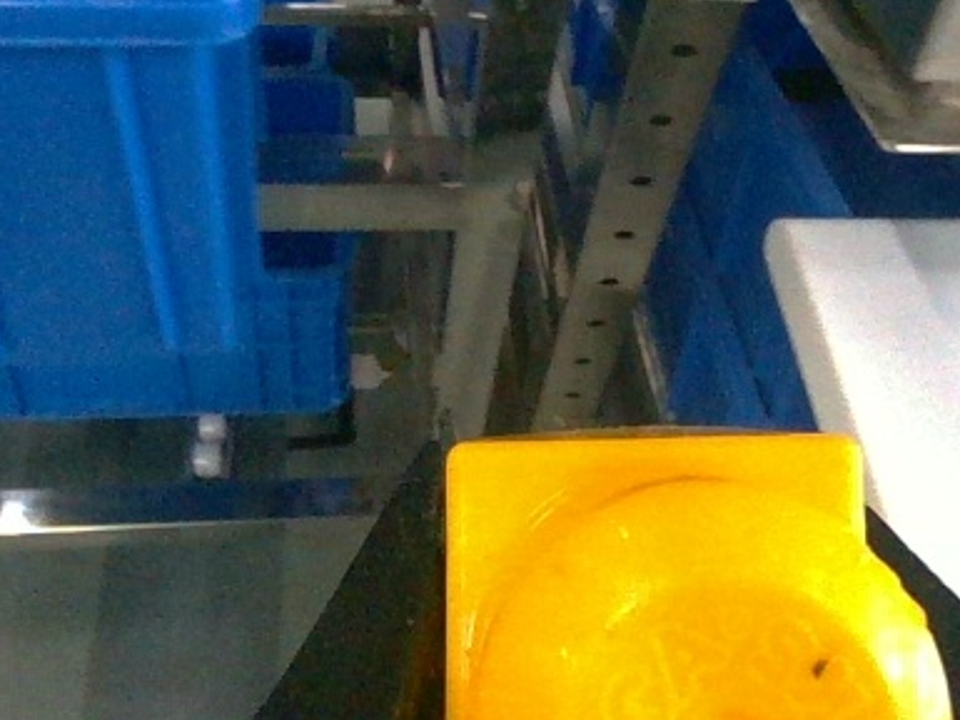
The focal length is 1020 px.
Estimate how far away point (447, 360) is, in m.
0.717
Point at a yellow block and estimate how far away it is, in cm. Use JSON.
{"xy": [686, 658], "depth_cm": 6.1}
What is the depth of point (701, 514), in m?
0.067
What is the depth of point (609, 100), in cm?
51.1
